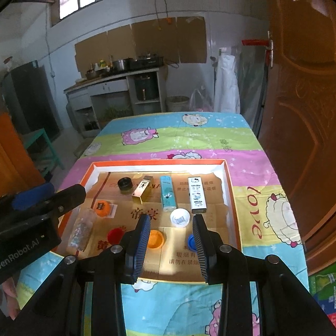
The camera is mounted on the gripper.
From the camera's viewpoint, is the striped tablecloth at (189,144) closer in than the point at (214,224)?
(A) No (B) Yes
(A) No
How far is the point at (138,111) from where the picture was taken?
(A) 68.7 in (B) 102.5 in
(A) 68.7 in
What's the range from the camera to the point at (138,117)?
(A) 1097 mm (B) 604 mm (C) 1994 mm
(B) 604 mm
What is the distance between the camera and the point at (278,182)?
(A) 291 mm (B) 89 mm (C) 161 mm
(A) 291 mm
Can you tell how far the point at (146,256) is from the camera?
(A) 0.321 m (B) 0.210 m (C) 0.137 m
(B) 0.210 m
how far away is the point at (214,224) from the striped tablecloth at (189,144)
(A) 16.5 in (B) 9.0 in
(B) 9.0 in
